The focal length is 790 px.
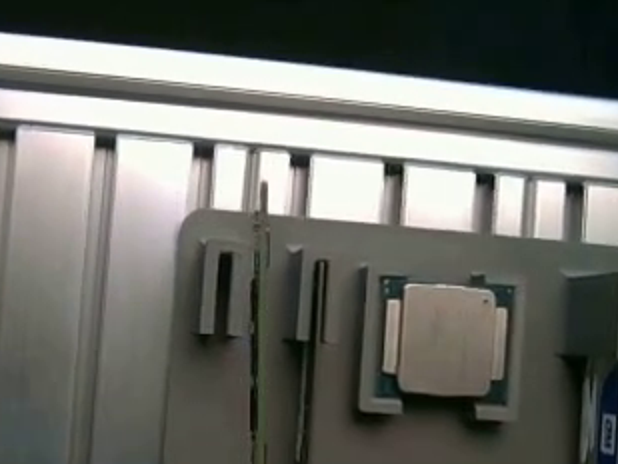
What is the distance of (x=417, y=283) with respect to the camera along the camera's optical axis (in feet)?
1.04

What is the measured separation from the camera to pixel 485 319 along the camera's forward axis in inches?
12.43

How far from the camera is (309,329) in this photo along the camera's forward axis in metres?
0.29

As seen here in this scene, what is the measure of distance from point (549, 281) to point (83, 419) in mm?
200

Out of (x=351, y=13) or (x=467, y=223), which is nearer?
(x=467, y=223)

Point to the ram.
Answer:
[263, 421]

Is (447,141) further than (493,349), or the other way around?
(447,141)

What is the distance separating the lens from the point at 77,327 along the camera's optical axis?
30.5 centimetres

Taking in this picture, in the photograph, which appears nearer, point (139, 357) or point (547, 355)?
point (139, 357)

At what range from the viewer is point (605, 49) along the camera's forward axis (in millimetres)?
1335

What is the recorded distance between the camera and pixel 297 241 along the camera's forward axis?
1.052 ft

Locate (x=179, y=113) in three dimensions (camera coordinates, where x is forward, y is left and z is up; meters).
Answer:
(0.324, 0.053, 0.048)

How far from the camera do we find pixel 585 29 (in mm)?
1332

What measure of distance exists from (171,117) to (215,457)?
0.14m

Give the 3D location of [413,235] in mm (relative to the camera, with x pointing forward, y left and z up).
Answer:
(331, -42, -2)

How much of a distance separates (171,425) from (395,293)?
102 mm

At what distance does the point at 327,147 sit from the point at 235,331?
9.2 cm

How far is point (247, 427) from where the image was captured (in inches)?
12.01
